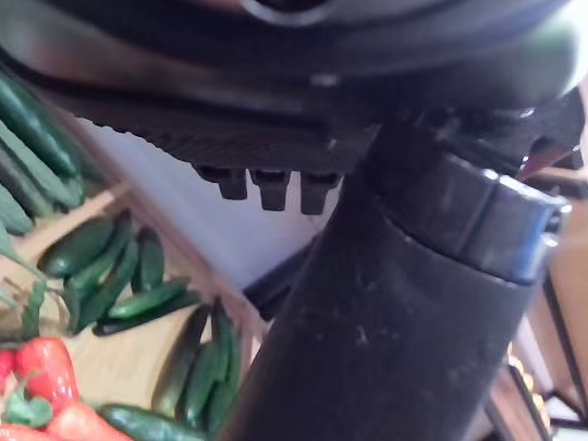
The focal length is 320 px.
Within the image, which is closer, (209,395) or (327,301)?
(327,301)

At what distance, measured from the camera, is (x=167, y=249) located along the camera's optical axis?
61.4cm

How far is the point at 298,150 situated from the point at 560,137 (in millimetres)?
54

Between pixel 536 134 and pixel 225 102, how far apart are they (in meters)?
0.06

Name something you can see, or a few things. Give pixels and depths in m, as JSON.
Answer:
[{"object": "cucumbers", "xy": [117, 285], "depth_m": 0.460}]

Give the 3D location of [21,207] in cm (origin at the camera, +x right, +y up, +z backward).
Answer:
(-30.7, 1.3, -38.9)

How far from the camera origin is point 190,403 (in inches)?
17.61

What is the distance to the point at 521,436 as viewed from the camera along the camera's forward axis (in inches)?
25.21

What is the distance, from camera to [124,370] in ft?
1.35

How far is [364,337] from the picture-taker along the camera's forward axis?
0.179 feet

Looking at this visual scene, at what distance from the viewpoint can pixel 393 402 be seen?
5.4 centimetres

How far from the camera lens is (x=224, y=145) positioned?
0.07 m

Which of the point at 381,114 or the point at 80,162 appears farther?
the point at 80,162

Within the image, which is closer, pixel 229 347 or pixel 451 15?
pixel 451 15

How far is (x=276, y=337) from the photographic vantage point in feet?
0.20

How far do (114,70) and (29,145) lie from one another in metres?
0.51

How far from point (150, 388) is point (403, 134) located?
0.49 meters

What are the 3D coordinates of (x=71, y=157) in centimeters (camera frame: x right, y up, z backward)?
(-31.7, 8.8, -49.5)
